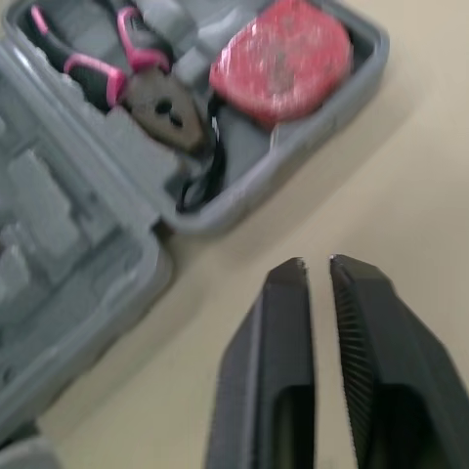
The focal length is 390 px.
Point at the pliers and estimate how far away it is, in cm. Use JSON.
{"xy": [159, 103], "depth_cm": 18.4}
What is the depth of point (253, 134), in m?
0.180
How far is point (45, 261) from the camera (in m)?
0.174
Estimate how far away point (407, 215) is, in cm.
15.8
